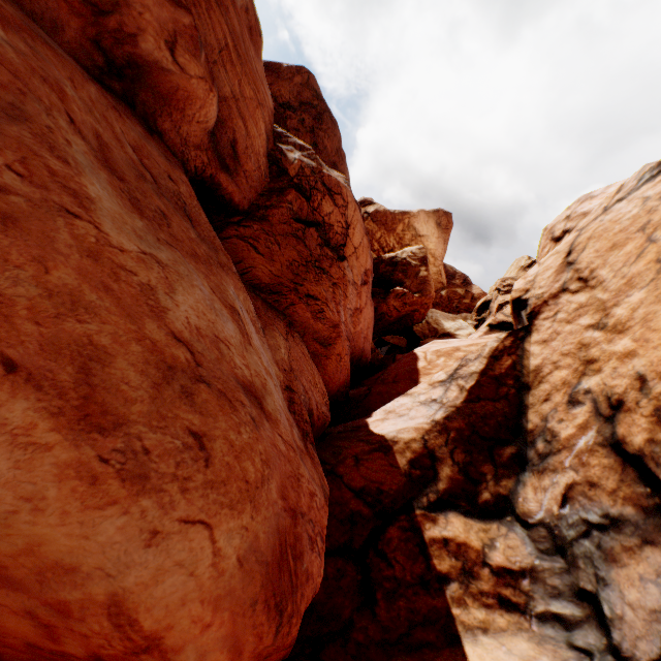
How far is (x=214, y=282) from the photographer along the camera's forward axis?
7965 millimetres

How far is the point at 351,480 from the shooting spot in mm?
10375

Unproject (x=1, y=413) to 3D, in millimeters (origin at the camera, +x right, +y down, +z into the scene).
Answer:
(-3540, 895, 3557)

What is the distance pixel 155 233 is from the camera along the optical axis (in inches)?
270

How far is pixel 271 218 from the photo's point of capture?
18.0m

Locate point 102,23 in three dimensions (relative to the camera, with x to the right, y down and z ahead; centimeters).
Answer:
(-685, -925, 995)

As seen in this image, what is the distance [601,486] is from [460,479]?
3793 millimetres

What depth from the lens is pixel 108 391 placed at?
14.3 ft

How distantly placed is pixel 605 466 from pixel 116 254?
39.8ft

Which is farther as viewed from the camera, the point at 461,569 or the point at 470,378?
the point at 470,378

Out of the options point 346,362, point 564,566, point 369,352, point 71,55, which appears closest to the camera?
point 564,566

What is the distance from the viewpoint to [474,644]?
8078mm

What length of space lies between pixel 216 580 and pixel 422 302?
4001 centimetres

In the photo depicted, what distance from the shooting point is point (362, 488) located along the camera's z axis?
10312mm

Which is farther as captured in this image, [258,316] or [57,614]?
[258,316]

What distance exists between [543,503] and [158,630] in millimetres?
10480

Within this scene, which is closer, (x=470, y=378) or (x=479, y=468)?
(x=479, y=468)

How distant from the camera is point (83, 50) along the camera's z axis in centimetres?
975

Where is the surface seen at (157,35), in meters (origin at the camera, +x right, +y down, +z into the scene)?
(-5.81, -9.90, 11.10)

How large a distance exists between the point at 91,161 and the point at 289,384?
267 inches

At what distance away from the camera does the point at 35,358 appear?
12.9 feet

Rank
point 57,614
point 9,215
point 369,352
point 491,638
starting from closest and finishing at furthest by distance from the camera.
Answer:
point 57,614
point 9,215
point 491,638
point 369,352

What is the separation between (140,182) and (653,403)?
43.7 feet
